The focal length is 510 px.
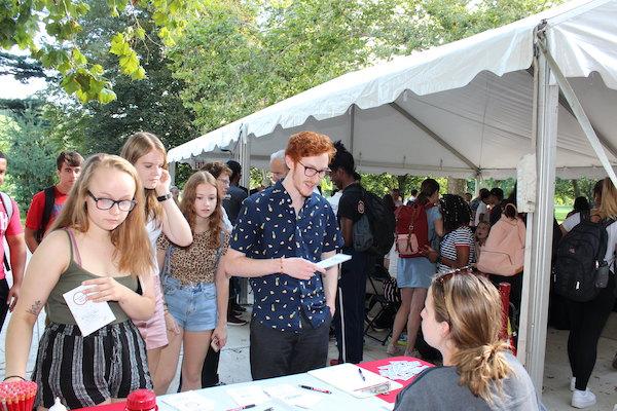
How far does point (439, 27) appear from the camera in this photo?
14641 millimetres

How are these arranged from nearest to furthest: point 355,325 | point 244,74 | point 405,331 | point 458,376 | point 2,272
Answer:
point 458,376 < point 2,272 < point 355,325 < point 405,331 < point 244,74

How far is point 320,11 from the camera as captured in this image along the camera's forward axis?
15070 mm

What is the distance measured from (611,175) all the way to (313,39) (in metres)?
13.9

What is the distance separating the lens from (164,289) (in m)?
3.13

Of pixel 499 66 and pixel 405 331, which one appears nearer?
pixel 499 66

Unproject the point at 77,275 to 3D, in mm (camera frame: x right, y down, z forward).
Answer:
(-821, 250, 1823)

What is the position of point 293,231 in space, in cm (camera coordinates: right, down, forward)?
(-7, 13, 250)

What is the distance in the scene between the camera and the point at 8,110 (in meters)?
27.6

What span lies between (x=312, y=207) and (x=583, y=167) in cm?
756

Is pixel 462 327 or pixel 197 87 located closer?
pixel 462 327

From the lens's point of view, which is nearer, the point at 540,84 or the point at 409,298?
the point at 540,84

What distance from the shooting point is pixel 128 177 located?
193 cm

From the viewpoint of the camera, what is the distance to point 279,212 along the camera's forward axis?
248 centimetres

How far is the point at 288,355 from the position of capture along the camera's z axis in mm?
2518

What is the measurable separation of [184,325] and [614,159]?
6.01 meters

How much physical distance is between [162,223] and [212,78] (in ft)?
50.8

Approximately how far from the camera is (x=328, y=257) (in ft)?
8.91

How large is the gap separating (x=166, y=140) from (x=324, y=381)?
77.2 feet

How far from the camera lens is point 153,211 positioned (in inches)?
106

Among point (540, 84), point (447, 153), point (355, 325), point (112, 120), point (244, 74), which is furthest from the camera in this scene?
point (112, 120)

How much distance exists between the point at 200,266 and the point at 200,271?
3 cm

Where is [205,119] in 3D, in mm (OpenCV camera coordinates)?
(-3672, -3051, 18219)
